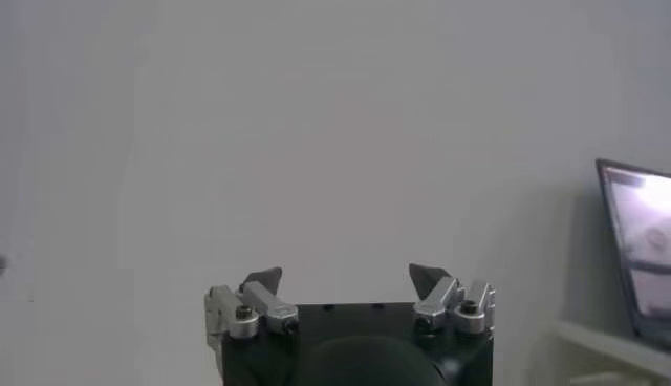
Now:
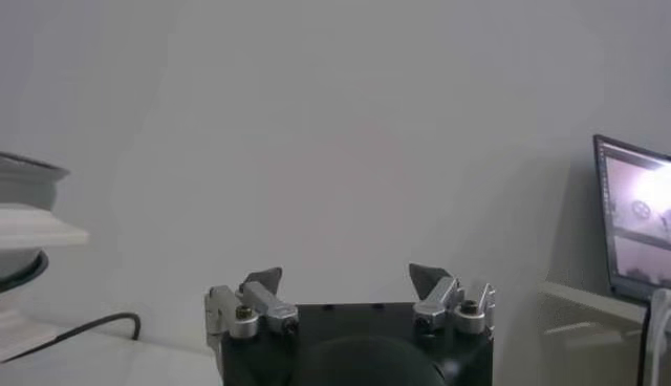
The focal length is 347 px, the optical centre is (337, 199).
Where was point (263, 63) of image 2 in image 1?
[242, 110]
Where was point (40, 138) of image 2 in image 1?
[7, 205]
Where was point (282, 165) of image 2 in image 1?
[267, 216]
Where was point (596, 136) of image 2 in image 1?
[599, 161]
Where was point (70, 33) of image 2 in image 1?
[39, 93]
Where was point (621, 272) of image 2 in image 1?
[643, 311]
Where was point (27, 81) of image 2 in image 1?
out of view
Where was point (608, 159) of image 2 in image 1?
[614, 185]
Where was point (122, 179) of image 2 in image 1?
[96, 243]
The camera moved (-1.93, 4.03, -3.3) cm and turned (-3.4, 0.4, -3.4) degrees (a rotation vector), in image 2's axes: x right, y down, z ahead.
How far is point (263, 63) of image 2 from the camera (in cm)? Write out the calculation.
In image 1: (242, 110)
Lens distortion: small
With the camera's turn undone = (242, 110) rotated by (3.4, -0.4, 3.4) degrees = (244, 82)
Parallax in x = 244 - 263 = -19 px
Pixels from centre = 244 - 337 = -93 px
Depth = (focal length * move right - pixels from centre * move ahead) / parallax = (347 * (-1.93) - (-93) * (-3.3)) / (-19) = (-669.71 - 306.9) / (-19) = -976.61 / (-19) = 51.4 cm
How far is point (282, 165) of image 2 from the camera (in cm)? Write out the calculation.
In image 1: (267, 216)
Lens distortion: small
With the camera's turn undone = (267, 216) rotated by (3.4, -0.4, 3.4) degrees = (264, 191)
Parallax in y = 191 - 165 = 26 px
Pixels from centre = 191 - 199 = -8 px
Depth = (focal length * move down - pixels from centre * move ahead) / parallax = (347 * 4.03 - (-8) * (-3.3)) / 26 = (1398.41 - 26.4) / 26 = 1372.01 / 26 = 52.8 cm
